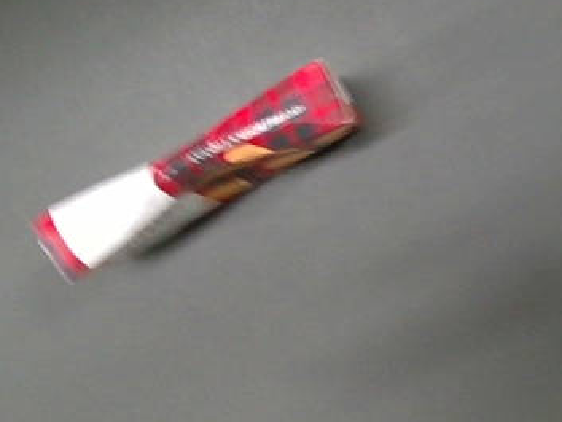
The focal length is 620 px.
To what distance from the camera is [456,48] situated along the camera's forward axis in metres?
0.44

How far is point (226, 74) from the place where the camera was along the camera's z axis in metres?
0.47

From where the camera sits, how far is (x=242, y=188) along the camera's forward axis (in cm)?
46.8

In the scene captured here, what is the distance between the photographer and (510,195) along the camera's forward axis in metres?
0.45

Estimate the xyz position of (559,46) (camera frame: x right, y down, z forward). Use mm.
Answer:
(197, -116, 429)

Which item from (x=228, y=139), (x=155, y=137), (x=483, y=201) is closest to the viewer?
(x=228, y=139)

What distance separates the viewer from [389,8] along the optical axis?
448mm

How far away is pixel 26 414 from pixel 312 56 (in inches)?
14.92

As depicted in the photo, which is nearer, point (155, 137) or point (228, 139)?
point (228, 139)

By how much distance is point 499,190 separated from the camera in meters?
0.45

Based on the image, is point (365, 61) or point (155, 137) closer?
point (365, 61)

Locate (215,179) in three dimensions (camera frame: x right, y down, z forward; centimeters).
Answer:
(-4.2, -2.0, 41.4)

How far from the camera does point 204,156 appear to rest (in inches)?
15.34

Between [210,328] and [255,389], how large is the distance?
6.1 centimetres

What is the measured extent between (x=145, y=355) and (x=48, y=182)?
15.6 cm

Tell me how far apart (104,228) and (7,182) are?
0.14 m

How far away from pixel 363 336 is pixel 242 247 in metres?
0.12

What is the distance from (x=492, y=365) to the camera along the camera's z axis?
1.502 feet

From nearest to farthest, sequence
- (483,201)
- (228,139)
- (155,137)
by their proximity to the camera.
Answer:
(228,139), (483,201), (155,137)

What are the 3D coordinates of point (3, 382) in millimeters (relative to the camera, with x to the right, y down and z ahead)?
(-232, 145, 534)

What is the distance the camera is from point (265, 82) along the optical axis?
0.47 m

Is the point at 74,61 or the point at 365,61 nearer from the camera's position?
the point at 365,61

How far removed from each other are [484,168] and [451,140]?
1.25 inches
